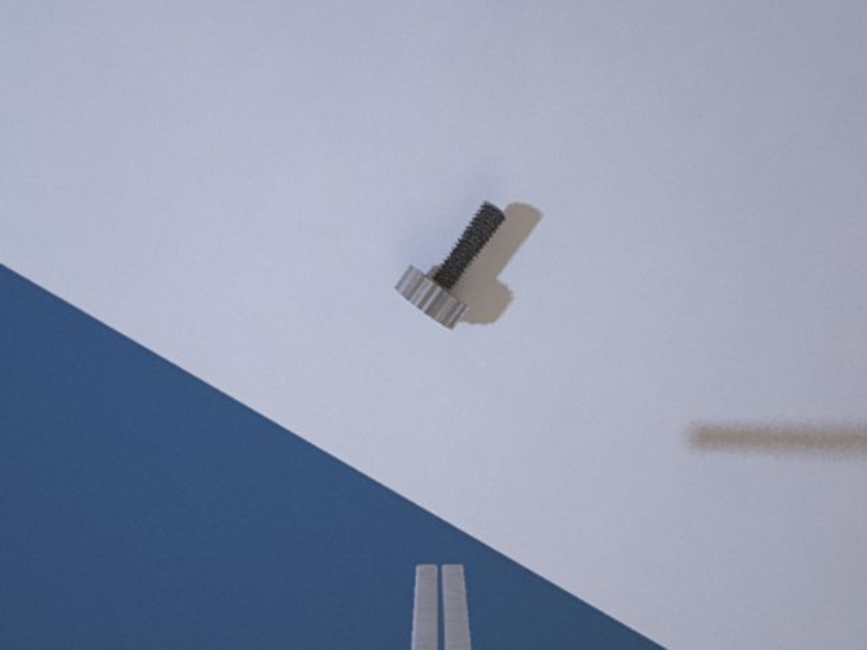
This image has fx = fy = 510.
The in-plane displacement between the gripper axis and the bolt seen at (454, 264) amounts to 6 millimeters right and 71 millimeters up.
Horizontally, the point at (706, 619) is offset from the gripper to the right.
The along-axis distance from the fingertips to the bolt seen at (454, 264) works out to 91 millimeters.
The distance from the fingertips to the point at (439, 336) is 117 millimeters.
